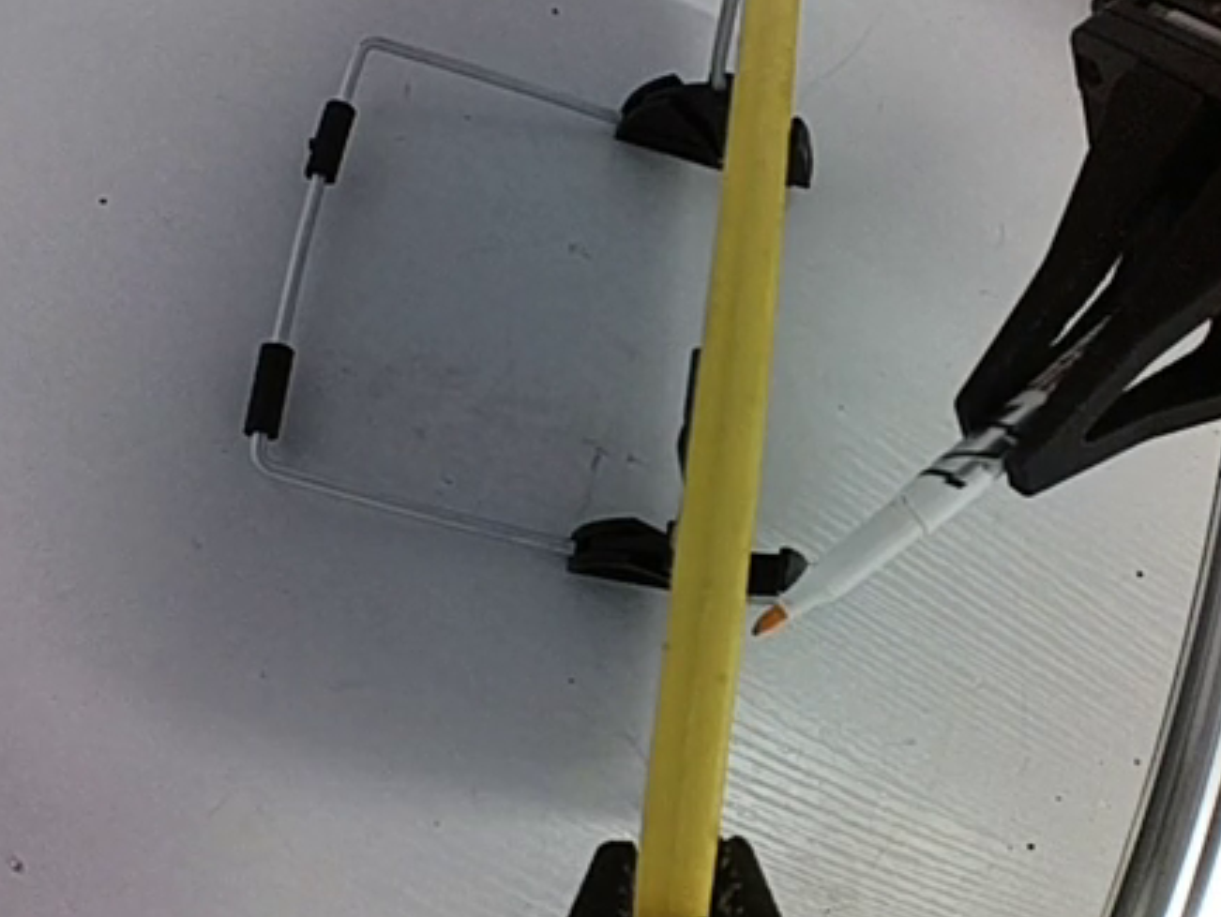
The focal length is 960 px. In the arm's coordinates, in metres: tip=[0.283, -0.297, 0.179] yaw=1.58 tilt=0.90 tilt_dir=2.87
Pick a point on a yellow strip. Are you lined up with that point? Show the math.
Yellow strip: pixel (690, 752)
Where the gripper would land if it went straight down: (478, 806)
Error right in the image ≈ -0.011 m (measured in the arm's xy plane; from this camera angle, the point appears right of the landing spot)
Error up in the image ≈ 0.012 m
Image right, in the arm's axes = (cos(yaw), sin(yaw)) = (cos(1.58), sin(1.58)) = (-0.009, 1.000)
Image up, in the arm's axes = (-sin(yaw), cos(yaw)) = (-1.000, -0.009)
Move = error right × image right + error up × image up = -0.011 × (-0.009, 1.000) + 0.012 × (-1.000, -0.009) = (-0.012, -0.011) m
Target = tip + move = (0.283, -0.297) + (-0.012, -0.011) = (0.271, -0.308) m
Distance to move = √((-0.012)² + (-0.011)²) = 0.016 m
Lined up (within 0.02 m)? 0.016 < 0.02, so yes
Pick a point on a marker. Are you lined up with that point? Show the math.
Marker: pixel (966, 471)
Where the gripper would land if it went straight down: (478, 806)
Error right in the image ≈ 0.067 m
Error up in the image ≈ 0.063 m
Image right, in the arm's axes = (cos(yaw), sin(yaw)) = (cos(1.58), sin(1.58)) = (-0.009, 1.000)
Image up, in the arm's axes = (-sin(yaw), cos(yaw)) = (-1.000, -0.009)
Move = error right × image right + error up × image up = 0.067 × (-0.009, 1.000) + 0.063 × (-1.000, -0.009) = (-0.064, 0.066) m
Target = tip + move = (0.283, -0.297) + (-0.064, 0.066) = (0.219, -0.231) m
Distance to move = √((-0.064)² + 0.066²) = 0.092 m
Lined up (within 0.02 m)? 0.092 ≥ 0.02, so no
